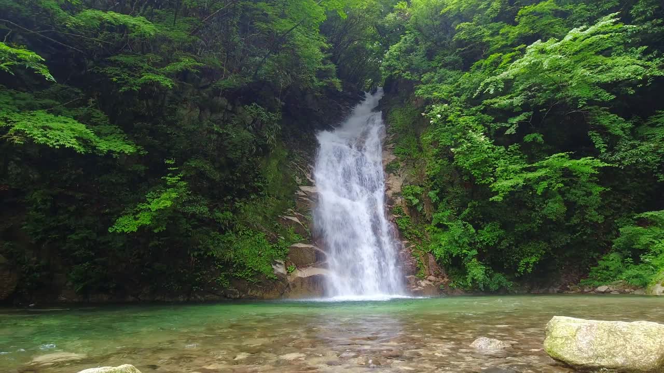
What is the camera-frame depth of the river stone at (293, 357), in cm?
359.8
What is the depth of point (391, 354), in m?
3.555
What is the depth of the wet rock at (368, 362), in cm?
333.2
